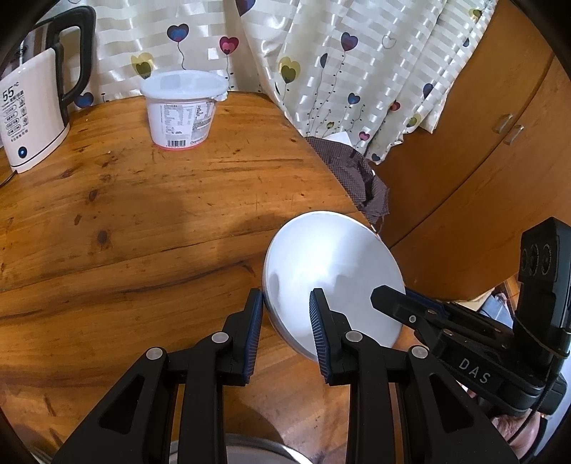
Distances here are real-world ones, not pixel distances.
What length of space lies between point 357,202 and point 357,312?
502 mm

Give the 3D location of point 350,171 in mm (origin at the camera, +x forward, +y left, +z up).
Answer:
(620, -201, 203)

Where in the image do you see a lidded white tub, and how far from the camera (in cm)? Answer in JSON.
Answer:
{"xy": [182, 107], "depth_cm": 19.8}

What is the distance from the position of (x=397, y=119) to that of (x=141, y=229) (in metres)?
0.818

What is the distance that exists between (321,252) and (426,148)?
80.2 cm

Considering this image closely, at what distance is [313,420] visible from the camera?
5.51 inches

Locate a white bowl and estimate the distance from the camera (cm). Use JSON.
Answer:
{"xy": [332, 264], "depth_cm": 18.0}

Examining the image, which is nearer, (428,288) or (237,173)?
(237,173)

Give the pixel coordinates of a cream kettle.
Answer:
[32, 118]

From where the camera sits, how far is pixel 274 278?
141mm

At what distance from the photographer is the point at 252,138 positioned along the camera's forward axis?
32.0cm

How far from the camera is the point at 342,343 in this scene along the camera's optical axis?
0.075m

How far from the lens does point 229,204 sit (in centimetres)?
23.4

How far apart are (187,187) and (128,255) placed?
0.102 m

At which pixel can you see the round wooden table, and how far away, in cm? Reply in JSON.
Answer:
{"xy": [143, 221], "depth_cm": 18.7}

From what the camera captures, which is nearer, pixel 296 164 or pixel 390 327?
pixel 390 327

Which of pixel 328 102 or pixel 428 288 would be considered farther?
pixel 428 288

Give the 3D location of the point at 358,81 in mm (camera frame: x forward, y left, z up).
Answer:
(563, -248, 524)

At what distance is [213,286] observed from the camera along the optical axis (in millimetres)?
182

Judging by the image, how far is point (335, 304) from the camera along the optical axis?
17.3cm

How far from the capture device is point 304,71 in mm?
429
